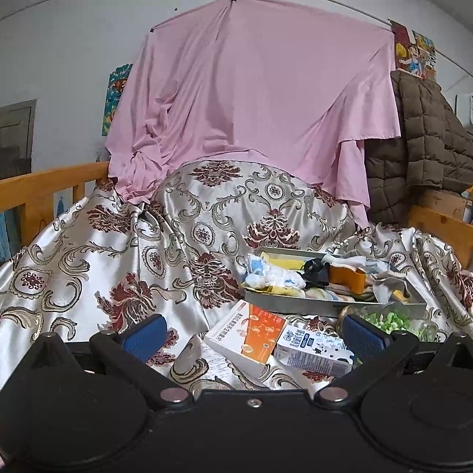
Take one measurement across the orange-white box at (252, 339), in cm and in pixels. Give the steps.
True span: about 7.2 cm
Opposite edges: (217, 323), (272, 349)
Span in the image = sqrt((272 - 217)^2 + (349 - 323)^2) = 61 px
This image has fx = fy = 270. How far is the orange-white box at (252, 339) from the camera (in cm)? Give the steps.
Depth = focal length * true span / span in the image = 270 * 7.2 / 61 = 31.9 cm
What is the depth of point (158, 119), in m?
1.02
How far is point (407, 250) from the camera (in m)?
0.67
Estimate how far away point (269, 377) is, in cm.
29.2
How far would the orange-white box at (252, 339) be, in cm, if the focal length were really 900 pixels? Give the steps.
Depth = focal length * true span / span in the image = 900 * 7.2 / 61 = 106.2 cm
